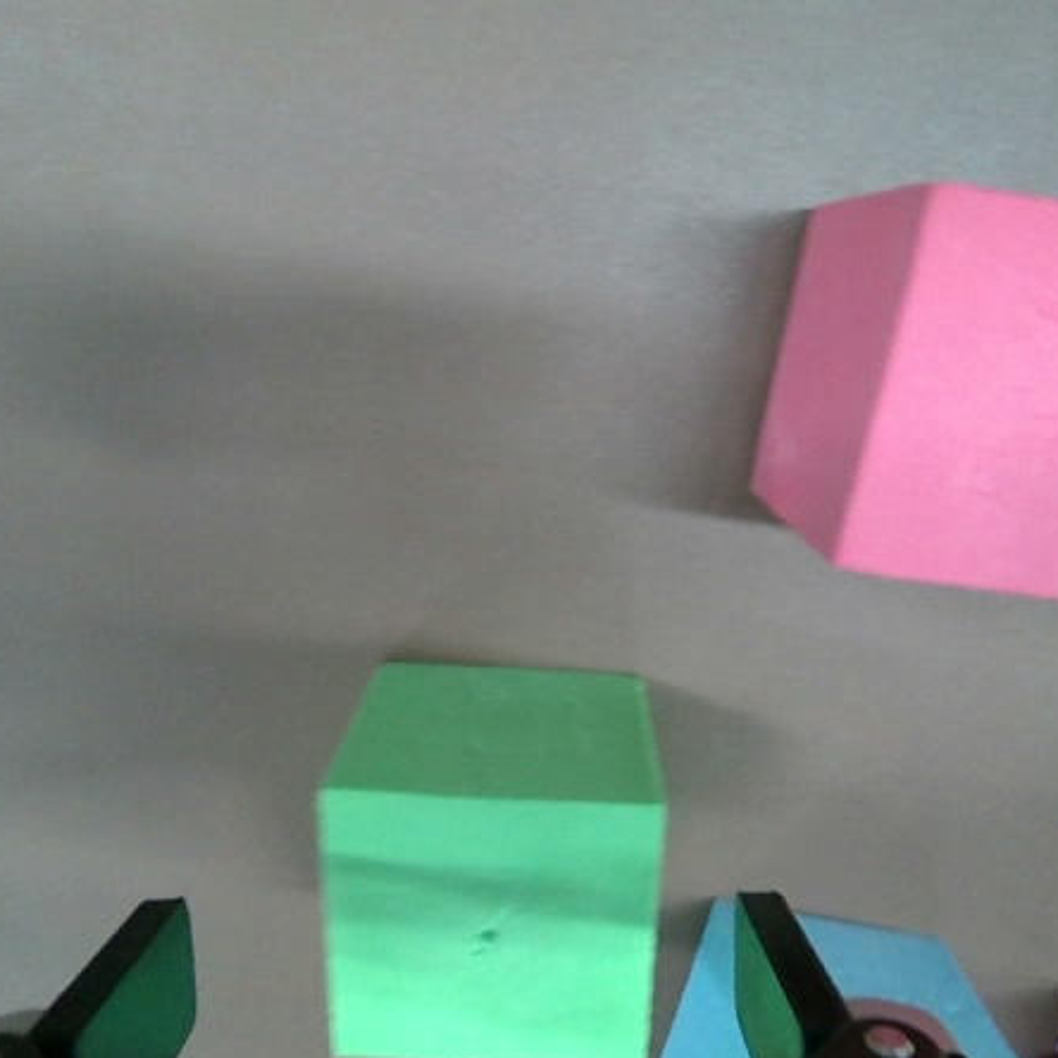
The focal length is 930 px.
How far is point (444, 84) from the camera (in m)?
0.180
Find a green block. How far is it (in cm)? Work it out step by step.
Pixel: (489, 799)
Edge pixels: (323, 856), (659, 875)
Apparent size = √((659 − 323)² + (875 − 856)²) = 337 px
True size ≈ 6.1 cm
Depth = focal length × true size ÷ apparent size = 930 × 6.1 ÷ 337 = 16.8 cm
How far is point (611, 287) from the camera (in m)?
0.191
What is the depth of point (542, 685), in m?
0.209
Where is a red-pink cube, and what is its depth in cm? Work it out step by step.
Pixel: (1025, 382)
Edge pixels: (991, 589), (1053, 201)
Apparent size = √((1053 − 991)² + (589 − 201)²) = 393 px
True size ≈ 5.9 cm
Depth = focal length × true size ÷ apparent size = 930 × 5.9 ÷ 393 = 14.0 cm
